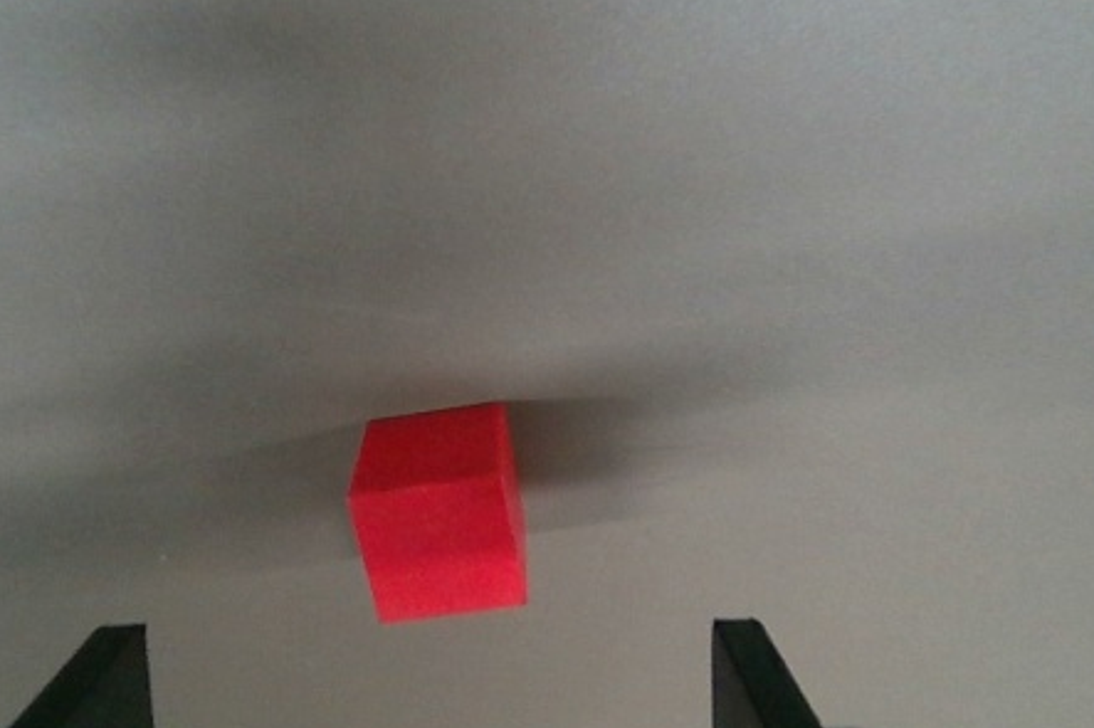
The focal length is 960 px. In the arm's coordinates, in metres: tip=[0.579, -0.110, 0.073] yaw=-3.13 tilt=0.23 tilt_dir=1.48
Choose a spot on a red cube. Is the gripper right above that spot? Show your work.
Red cube: at (440, 514)
Going straight down, the gripper lands at: (448, 488)
Error right in the picture ≈ -0.002 m
Error up in the picture ≈ -0.006 m
Picture right, in the arm's axes = (cos(yaw), sin(yaw)) = (cos(-3.13), sin(-3.13)) = (-1.000, -0.012)
Picture up, in the arm's axes = (-sin(yaw), cos(yaw)) = (0.012, -1.000)
Move = error right * picture right + error up * picture up = -0.002 * (-1.000, -0.012) + (-0.006) * (0.012, -1.000) = (0.002, 0.006) m
Target = tip + move = (0.579, -0.110) + (0.002, 0.006) = (0.581, -0.104) m
Distance to move = sqrt(0.002^2 + 0.006^2) = 0.006 m
Lined up (within 0.02 m)? 0.006 < 0.02, so yes
